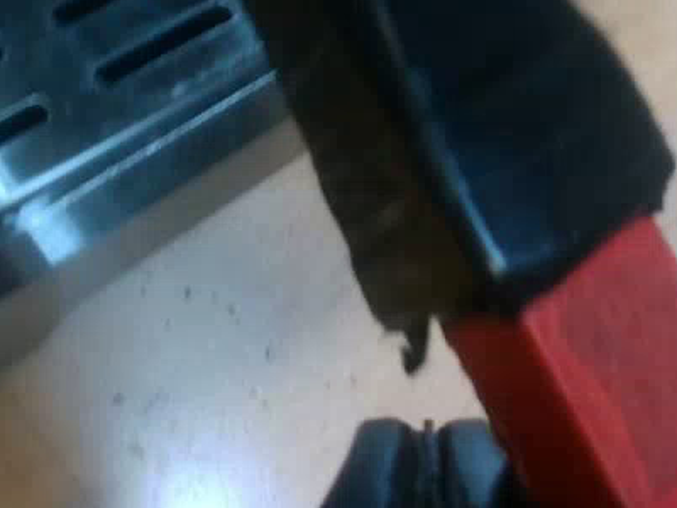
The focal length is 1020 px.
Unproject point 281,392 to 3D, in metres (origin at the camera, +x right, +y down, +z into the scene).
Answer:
(-0.016, 0.039, 0.293)

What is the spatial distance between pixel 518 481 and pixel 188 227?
0.207m

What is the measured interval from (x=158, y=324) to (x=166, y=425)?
0.028 meters

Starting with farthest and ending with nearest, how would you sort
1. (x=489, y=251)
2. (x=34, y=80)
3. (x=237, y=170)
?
(x=237, y=170), (x=34, y=80), (x=489, y=251)

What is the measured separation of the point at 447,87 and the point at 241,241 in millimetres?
207

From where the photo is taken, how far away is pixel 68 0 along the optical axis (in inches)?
10.10

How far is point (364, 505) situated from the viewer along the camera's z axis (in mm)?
93

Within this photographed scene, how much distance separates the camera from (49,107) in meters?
0.250

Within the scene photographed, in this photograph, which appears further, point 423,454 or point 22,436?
point 22,436

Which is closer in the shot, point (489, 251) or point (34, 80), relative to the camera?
point (489, 251)

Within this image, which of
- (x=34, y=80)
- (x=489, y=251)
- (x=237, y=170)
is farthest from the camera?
(x=237, y=170)

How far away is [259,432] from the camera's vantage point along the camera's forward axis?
28.8 cm

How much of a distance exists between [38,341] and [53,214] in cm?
4.0

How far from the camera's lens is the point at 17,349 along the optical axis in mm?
265

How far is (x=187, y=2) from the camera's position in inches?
10.57

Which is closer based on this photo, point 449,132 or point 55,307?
point 449,132

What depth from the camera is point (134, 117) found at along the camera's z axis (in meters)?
0.258

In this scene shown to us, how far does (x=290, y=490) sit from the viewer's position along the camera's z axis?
28.7 cm

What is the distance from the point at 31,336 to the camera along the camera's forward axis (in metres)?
0.266

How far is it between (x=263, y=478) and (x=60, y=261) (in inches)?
3.26

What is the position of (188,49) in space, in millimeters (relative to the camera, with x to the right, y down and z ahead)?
(-38, -52, 267)

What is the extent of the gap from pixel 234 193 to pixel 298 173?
23mm

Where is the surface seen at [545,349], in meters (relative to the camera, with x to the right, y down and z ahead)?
(0.018, 0.008, 0.089)
